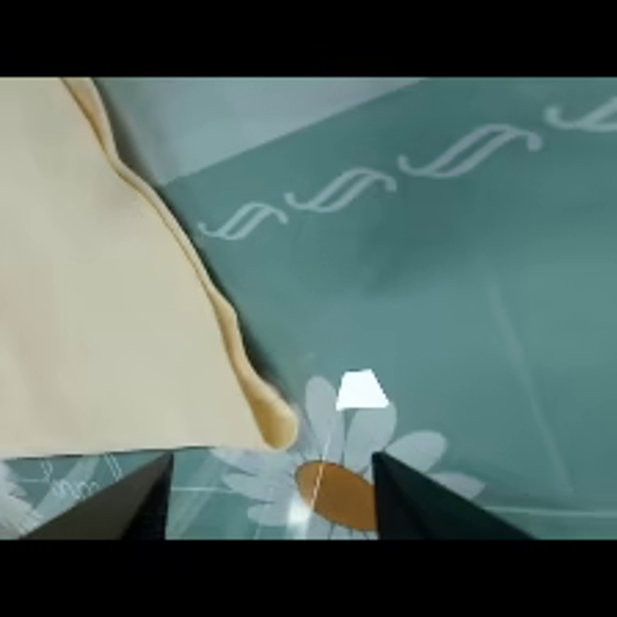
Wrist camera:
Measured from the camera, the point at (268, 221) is 21 centimetres away.
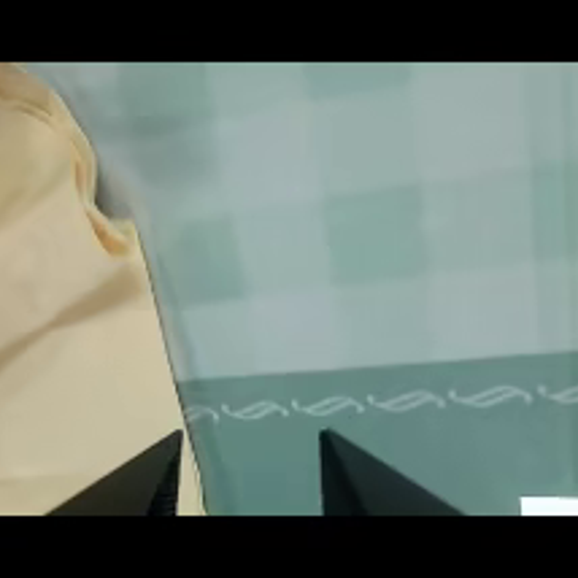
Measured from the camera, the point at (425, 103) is 26 centimetres away.
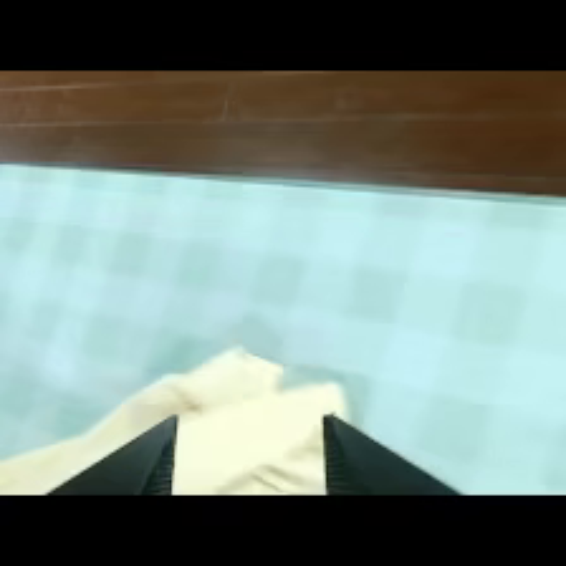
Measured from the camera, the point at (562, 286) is 35 centimetres away.
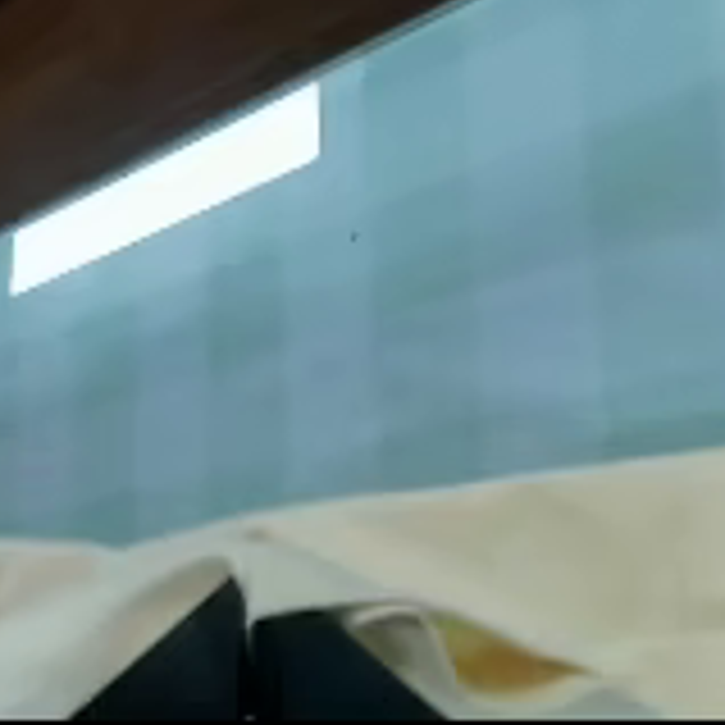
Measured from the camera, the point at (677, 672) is 28 centimetres away.
